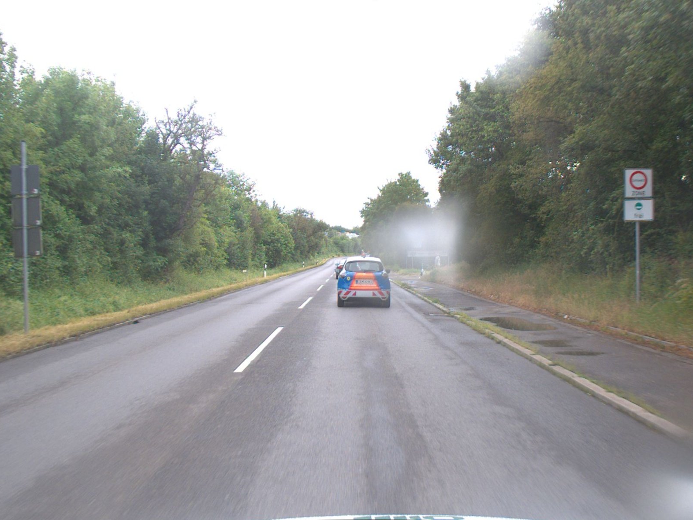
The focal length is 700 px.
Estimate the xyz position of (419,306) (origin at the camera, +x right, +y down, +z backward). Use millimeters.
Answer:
(2303, 1392, -22004)

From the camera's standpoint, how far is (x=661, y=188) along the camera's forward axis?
16.9 meters

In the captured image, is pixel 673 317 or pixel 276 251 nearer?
pixel 673 317

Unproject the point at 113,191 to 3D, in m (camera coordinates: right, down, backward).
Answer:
(-9.16, -2.58, -27.89)

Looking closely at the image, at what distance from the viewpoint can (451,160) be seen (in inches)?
1302

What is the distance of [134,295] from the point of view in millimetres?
27074

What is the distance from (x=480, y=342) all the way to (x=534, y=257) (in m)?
14.3

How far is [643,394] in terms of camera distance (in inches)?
286

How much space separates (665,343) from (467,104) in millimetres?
19897

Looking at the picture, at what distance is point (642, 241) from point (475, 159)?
14.8 m

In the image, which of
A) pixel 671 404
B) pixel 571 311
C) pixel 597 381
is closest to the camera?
pixel 671 404

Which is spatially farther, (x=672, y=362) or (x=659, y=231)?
(x=659, y=231)

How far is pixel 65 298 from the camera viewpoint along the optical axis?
74.3 ft

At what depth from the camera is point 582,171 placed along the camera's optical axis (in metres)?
19.5

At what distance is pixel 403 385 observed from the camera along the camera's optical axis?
331 inches

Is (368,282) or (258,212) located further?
(258,212)

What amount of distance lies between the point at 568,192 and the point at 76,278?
1783 centimetres

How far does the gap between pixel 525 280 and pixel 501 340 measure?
34.7ft

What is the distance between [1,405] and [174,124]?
2993 centimetres

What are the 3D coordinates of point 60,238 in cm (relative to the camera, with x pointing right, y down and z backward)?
(-1024, -72, -2544)

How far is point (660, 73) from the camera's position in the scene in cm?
1195

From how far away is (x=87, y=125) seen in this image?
87.7 feet

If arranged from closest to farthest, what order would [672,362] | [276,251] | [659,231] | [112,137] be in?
[672,362] → [659,231] → [112,137] → [276,251]
